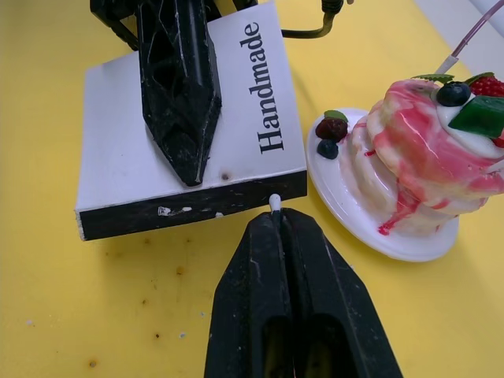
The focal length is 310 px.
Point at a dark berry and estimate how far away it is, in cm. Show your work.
Pixel: (327, 147)
Opposite edges: (317, 146), (338, 151)
Size in pixels = √((338 − 317)² + (151 − 146)²) = 22 px
Physical size ≈ 1.3 cm
Distance from the camera = focal length × physical size ÷ size in pixels = 310 × 1.3 ÷ 22 = 18.3 cm
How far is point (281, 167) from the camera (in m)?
0.104
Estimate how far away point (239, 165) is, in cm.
10.5
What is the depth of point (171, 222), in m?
0.111
